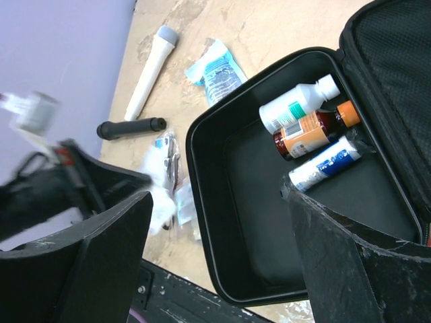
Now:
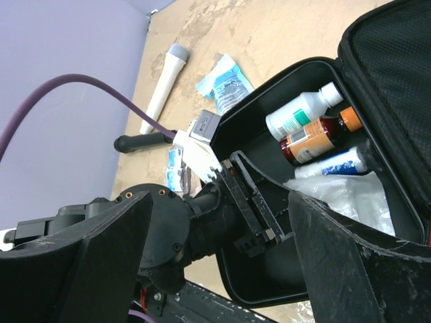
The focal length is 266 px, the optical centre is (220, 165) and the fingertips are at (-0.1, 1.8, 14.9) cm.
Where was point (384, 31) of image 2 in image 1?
[388, 22]
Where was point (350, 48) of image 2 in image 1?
[353, 39]
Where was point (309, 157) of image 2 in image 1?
[303, 151]
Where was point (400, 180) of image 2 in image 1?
[399, 180]
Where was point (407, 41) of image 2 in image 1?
[412, 34]
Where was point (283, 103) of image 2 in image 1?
[278, 94]
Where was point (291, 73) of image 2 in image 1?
[288, 63]
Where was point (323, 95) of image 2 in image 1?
[320, 87]
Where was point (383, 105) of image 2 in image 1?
[386, 102]
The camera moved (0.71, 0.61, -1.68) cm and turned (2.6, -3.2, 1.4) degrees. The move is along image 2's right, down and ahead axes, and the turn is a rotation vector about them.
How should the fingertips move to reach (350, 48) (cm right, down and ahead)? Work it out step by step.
Same point in image 1: (353, 39)
Lens distortion: small
Without the rotation = (353, 39) rotated by (-2.6, 3.2, -1.4) degrees = (366, 47)
Parallax in x = 366 - 350 = 16 px
Pixels from centre = 366 - 220 = 146 px
Depth = (focal length × move right - pixels from centre × move ahead) / parallax = (266 × 0.71 - 146 × (-1.68)) / 16 = (188.86 - (-245.28)) / 16 = 434.14 / 16 = 27.1 cm
Right of the camera ≈ 13.4 cm
Down from the camera ≈ -12.1 cm
Offset = (right, down, depth) - fingertips = (13.4, -12.1, 27.1) - (-0.1, 1.8, 14.9) = (13.5, -13.9, 12.2) cm
Between the fingers? no
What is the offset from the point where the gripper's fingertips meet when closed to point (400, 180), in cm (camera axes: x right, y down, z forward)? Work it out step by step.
Same point in image 1: (399, 180)
Lens distortion: small
Without the rotation = (399, 180) rotated by (-2.6, 3.2, -1.4) degrees = (423, 188)
Parallax in x = 423 - 400 = 23 px
Pixels from centre = 423 - 220 = 203 px
Depth = (focal length × move right - pixels from centre × move ahead) / parallax = (266 × 0.71 - 203 × (-1.68)) / 23 = (188.86 - (-341.04)) / 23 = 529.9 / 23 = 23.0 cm
Right of the camera ≈ 15.8 cm
Down from the camera ≈ 1.3 cm
Offset = (right, down, depth) - fingertips = (15.8, 1.3, 23.0) - (-0.1, 1.8, 14.9) = (15.9, -0.5, 8.1) cm
Between the fingers? no
